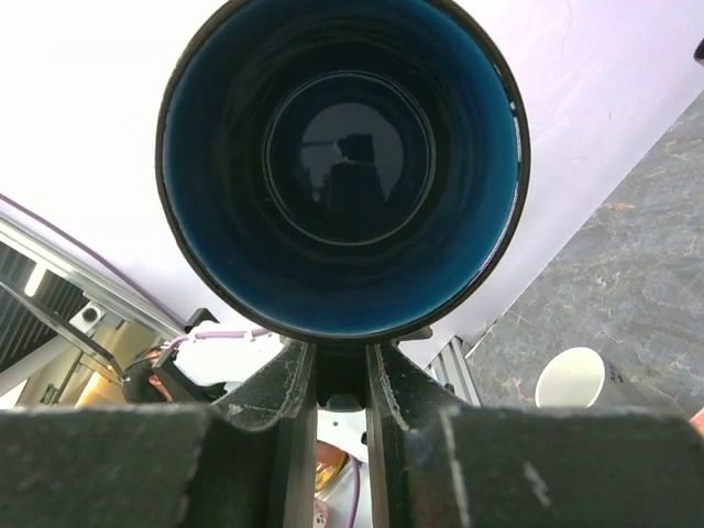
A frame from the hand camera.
**From the camera, how far is the spot at (134, 133)? A rough figure will do.**
69cm.

**How far apart are the spot at (447, 290) and the spot at (134, 133) in real space, point to point? A rough figure will do.**
71cm.

**Please determine how far apart the spot at (552, 294) and the spot at (549, 217) are. A rough figure will do.**
17cm.

**Is the spot at (266, 243) farther from the camera than the spot at (447, 290)?**
Yes.

**between the spot at (549, 217) and the spot at (552, 294) which is further from camera**
The spot at (549, 217).

**What's the z-distance of the spot at (152, 22) from the camera? A rough figure will do.**
62cm.

**Give the 3D distance separating the spot at (266, 243) and the spot at (152, 22). A rough figure will do.**
65cm.

**In this picture, how far from the camera is the spot at (656, 328)? A rough figure will do.**
42cm.

